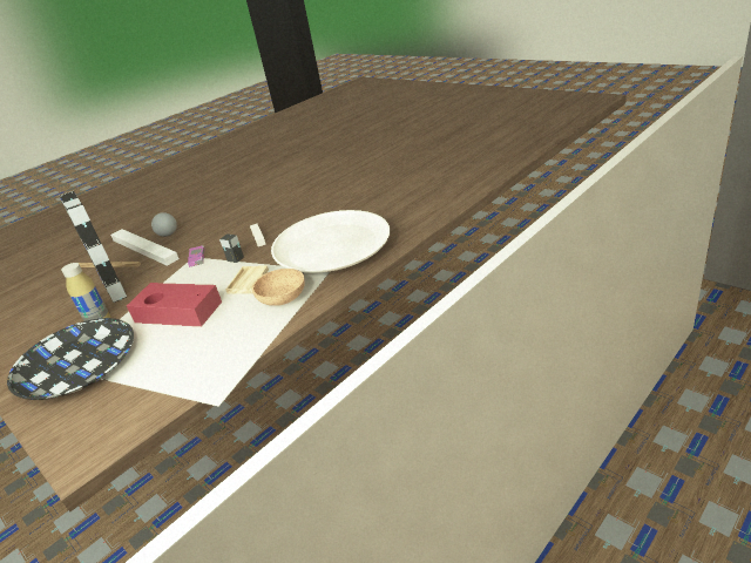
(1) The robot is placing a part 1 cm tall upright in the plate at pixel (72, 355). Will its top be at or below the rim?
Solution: Yep
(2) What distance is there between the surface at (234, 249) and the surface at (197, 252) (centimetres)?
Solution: ~11 cm
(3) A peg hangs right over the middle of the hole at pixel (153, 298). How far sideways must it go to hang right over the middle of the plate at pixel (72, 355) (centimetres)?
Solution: ~16 cm
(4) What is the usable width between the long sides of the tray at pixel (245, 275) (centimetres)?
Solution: ~5 cm
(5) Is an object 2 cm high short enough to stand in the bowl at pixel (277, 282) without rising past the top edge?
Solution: Yep
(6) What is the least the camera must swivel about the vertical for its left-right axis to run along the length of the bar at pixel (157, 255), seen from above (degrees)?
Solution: ~41 deg
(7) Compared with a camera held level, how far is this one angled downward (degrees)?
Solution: ~33 deg
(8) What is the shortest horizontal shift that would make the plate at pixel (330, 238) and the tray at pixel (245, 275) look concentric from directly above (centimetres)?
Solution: ~19 cm
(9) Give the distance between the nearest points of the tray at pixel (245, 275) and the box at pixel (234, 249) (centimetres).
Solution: ~4 cm
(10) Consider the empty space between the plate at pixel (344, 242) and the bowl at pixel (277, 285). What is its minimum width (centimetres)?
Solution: ~1 cm
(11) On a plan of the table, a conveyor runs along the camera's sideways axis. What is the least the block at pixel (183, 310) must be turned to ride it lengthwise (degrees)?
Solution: ~16 deg
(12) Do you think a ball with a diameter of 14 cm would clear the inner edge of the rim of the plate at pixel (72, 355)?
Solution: Yep
